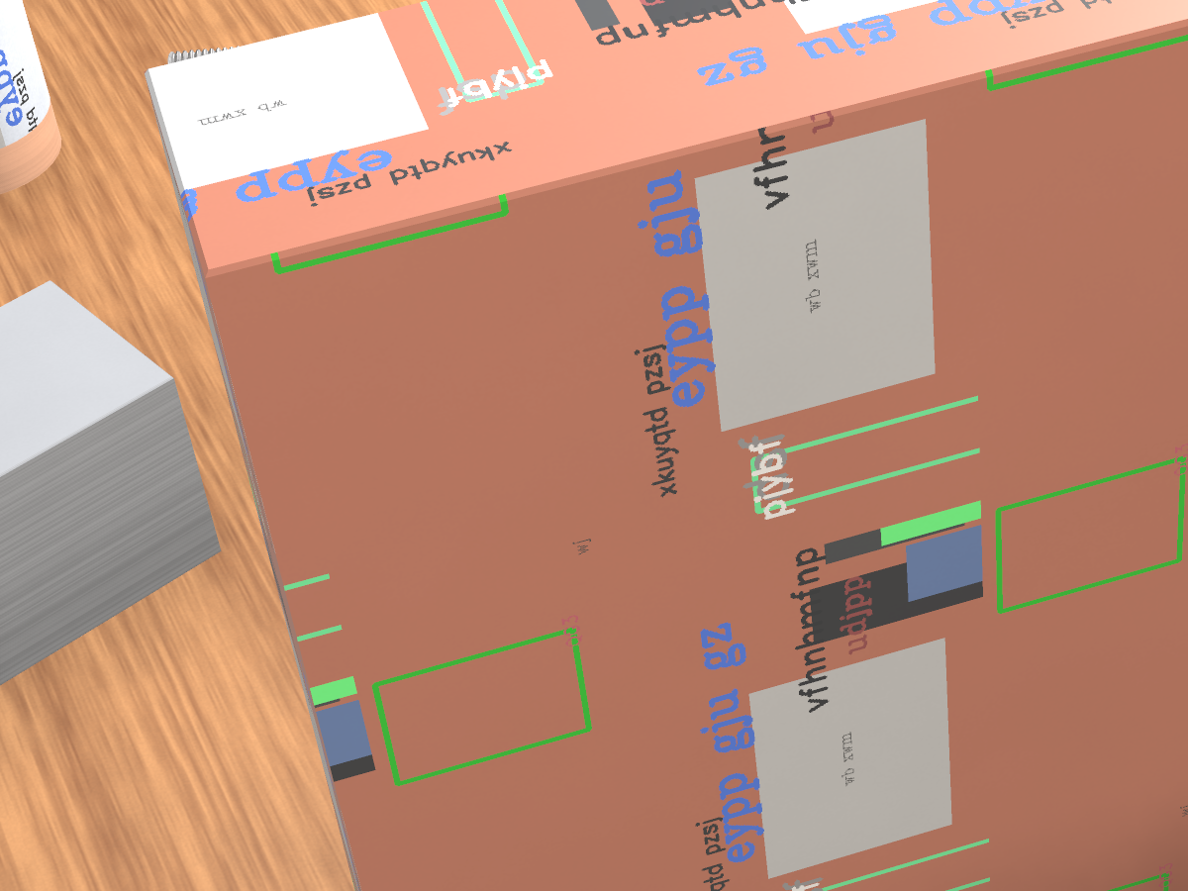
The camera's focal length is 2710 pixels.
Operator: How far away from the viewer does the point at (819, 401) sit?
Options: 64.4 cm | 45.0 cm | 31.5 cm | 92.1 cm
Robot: 45.0 cm
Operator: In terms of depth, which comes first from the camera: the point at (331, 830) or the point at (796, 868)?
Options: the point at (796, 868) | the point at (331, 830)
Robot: the point at (796, 868)
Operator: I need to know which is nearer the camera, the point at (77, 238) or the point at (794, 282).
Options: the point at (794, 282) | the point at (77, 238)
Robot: the point at (794, 282)
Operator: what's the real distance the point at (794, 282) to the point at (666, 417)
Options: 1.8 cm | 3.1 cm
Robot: 3.1 cm
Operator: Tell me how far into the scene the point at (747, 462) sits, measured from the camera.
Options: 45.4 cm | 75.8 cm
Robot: 45.4 cm
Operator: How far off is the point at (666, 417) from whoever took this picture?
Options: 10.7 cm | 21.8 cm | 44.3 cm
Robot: 44.3 cm
